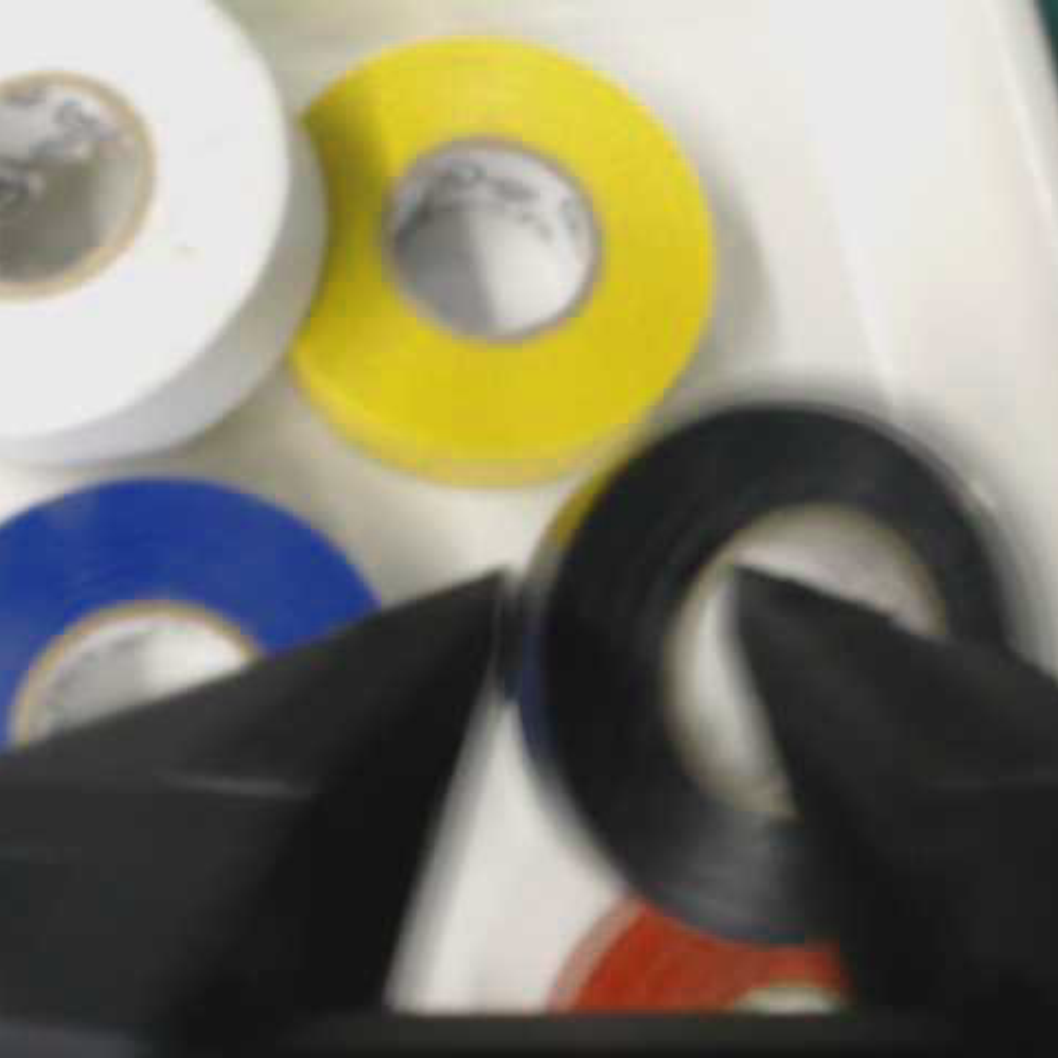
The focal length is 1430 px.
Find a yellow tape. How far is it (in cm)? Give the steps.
Pixel: (455, 406)
Edges: (329, 253), (712, 271)
Apparent span = √((712 - 329)² + (271 - 253)²) = 383 px
Actual span ≈ 6.3 cm
Depth = focal length · actual span / apparent span = 1430 · 6.3 / 383 = 23.5 cm
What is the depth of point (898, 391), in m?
0.262
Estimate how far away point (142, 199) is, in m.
0.210
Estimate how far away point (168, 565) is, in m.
0.212
